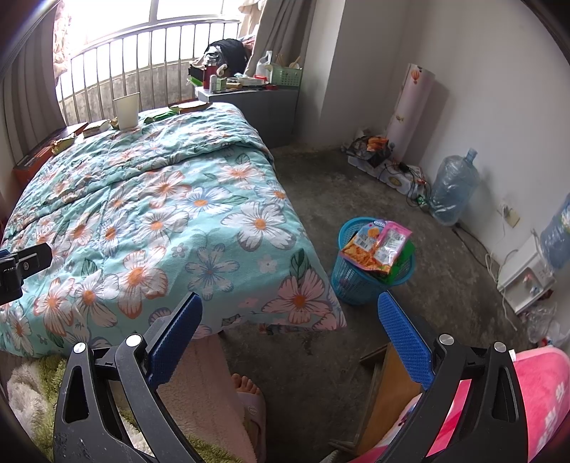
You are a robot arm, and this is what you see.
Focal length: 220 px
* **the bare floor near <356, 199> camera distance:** 1.097m
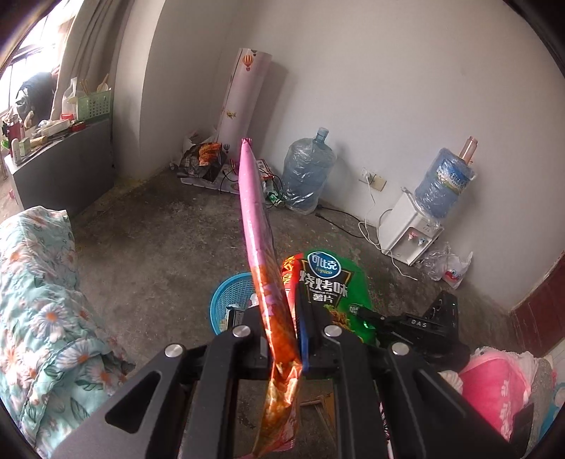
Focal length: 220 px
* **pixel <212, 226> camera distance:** 0.961m
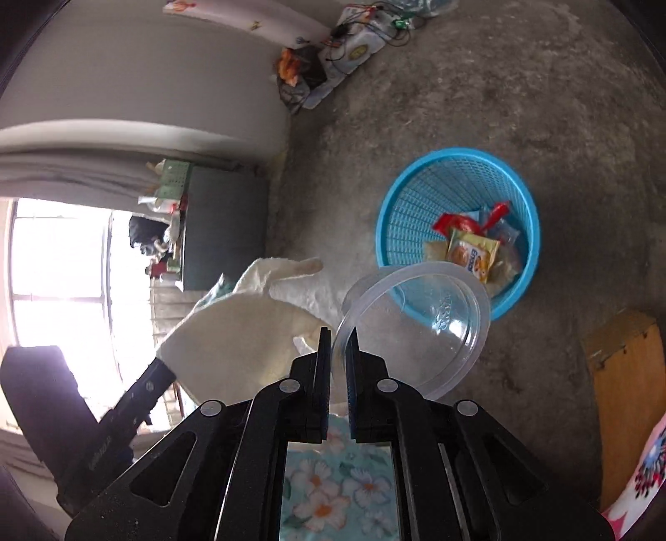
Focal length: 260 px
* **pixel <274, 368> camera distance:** 0.175m
